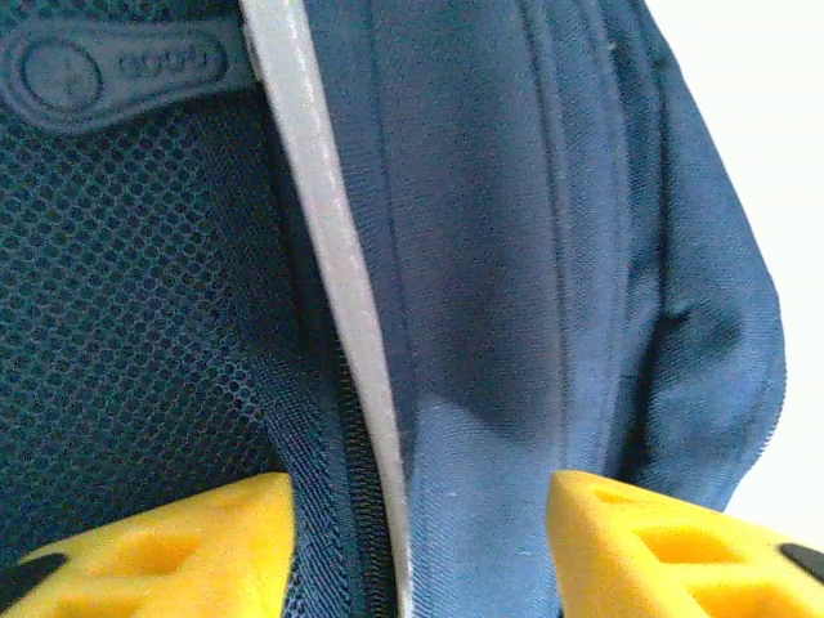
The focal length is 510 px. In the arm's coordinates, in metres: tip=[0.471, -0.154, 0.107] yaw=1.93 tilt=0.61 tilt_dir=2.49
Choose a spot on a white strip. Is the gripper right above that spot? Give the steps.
White strip: pixel (276, 45)
Going straight down, the gripper lands at: (420, 495)
Error right in the image: about -0.025 m
Error up in the image: about 0.073 m
Image right, in the arm's axes = (cos(yaw), sin(yaw)) = (cos(1.93), sin(1.93)) = (-0.352, 0.936)
Image up, in the arm's axes = (-sin(yaw), cos(yaw)) = (-0.936, -0.352)
Move = error right * image right + error up * image up = -0.025 * (-0.352, 0.936) + 0.073 * (-0.936, -0.352) = (-0.060, -0.049) m
New position = tip + move = (0.471, -0.154) + (-0.060, -0.049) = (0.411, -0.203) m
Length of the move = sqrt((-0.060)^2 + (-0.049)^2) = 0.077 m
Lined up (within 0.02 m)? 0.077 >= 0.02, so no
